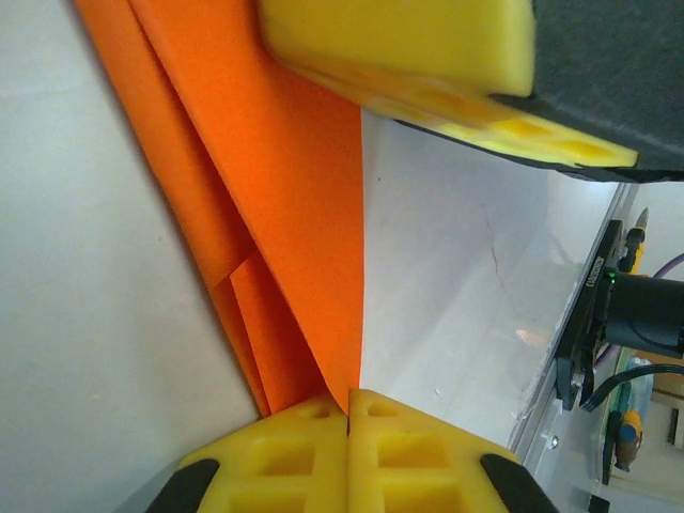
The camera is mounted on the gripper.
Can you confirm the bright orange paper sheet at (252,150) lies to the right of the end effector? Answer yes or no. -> no
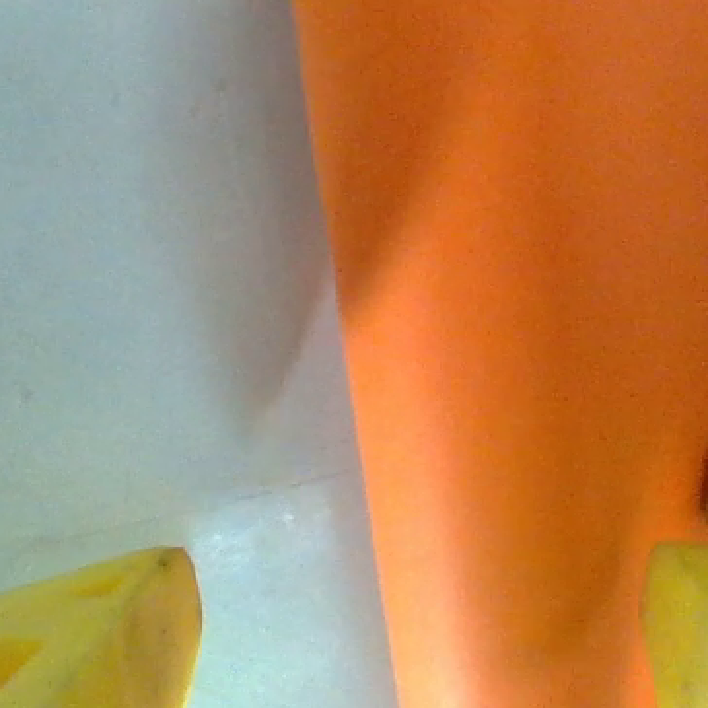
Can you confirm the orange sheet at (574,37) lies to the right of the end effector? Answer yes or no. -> yes
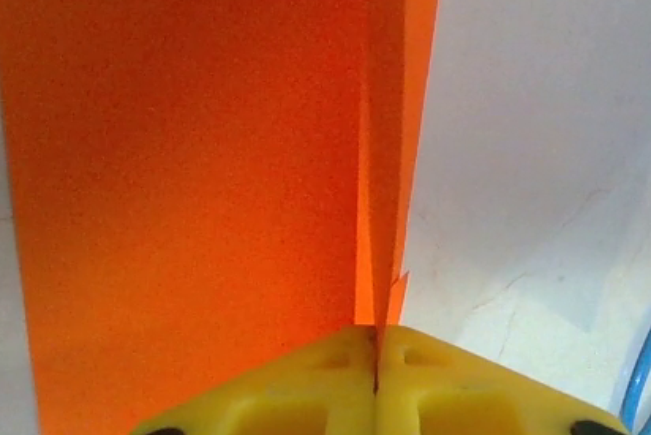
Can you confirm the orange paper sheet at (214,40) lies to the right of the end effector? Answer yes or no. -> no
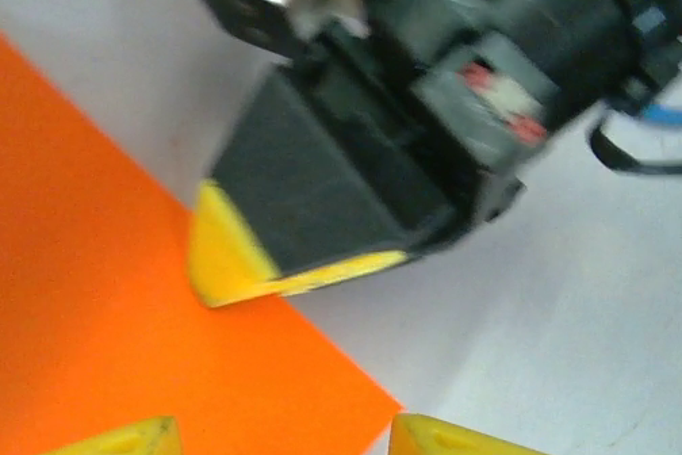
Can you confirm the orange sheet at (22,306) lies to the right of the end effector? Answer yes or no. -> no
